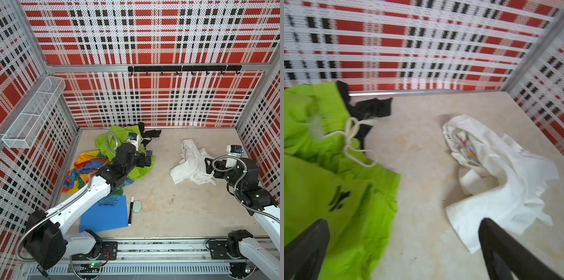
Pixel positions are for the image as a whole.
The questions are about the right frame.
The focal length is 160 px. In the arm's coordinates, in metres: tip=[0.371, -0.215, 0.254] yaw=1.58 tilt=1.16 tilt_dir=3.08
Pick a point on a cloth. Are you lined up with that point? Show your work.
Cloth: at (503, 184)
Going straight down, the gripper lands at: (377, 260)
Gap right in the picture ≈ 0.227 m
Gap up in the picture ≈ 0.107 m
Picture right, in the arm's axes = (cos(yaw), sin(yaw)) = (cos(1.58), sin(1.58)) = (-0.009, 1.000)
Picture up, in the arm's axes = (-sin(yaw), cos(yaw)) = (-1.000, -0.009)
Move = gap right * picture right + gap up * picture up = 0.227 * (-0.009, 1.000) + 0.107 * (-1.000, -0.009) = (-0.109, 0.226) m
Target = tip + move = (0.371, -0.215) + (-0.109, 0.226) = (0.262, 0.011) m
Length of the move = sqrt((-0.109)^2 + 0.226^2) = 0.251 m
Lined up (within 0.02 m)? 0.251 >= 0.02, so no
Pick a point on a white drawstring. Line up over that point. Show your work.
White drawstring: at (351, 135)
Going straight down, the gripper lands at: (377, 260)
Gap right in the picture ≈ -0.072 m
Gap up in the picture ≈ 0.176 m
Picture right, in the arm's axes = (cos(yaw), sin(yaw)) = (cos(1.58), sin(1.58)) = (-0.009, 1.000)
Picture up, in the arm's axes = (-sin(yaw), cos(yaw)) = (-1.000, -0.009)
Move = gap right * picture right + gap up * picture up = -0.072 * (-0.009, 1.000) + 0.176 * (-1.000, -0.009) = (-0.175, -0.074) m
Target = tip + move = (0.371, -0.215) + (-0.175, -0.074) = (0.196, -0.289) m
Length of the move = sqrt((-0.175)^2 + (-0.074)^2) = 0.190 m
Lined up already (within 0.02 m)? 0.190 >= 0.02, so no
